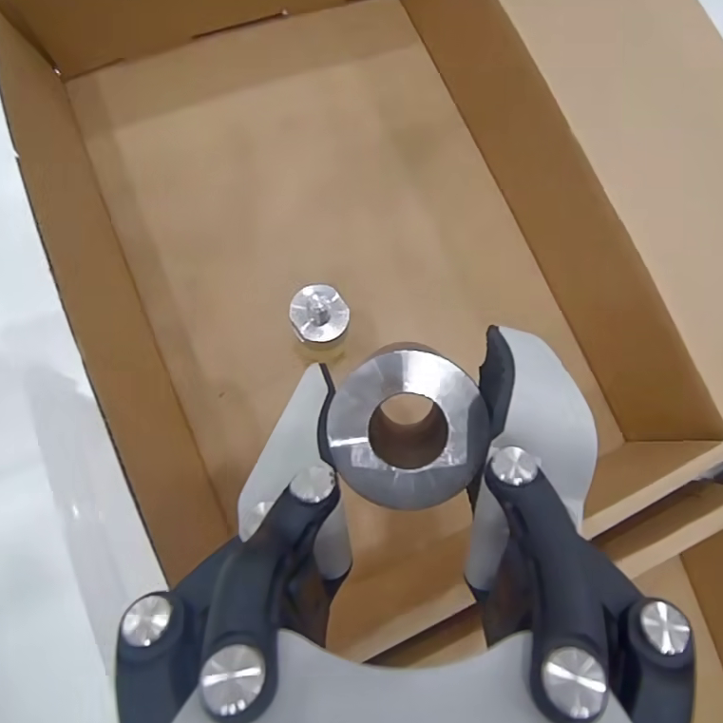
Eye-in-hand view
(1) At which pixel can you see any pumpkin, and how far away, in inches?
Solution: not visible
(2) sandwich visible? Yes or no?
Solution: no
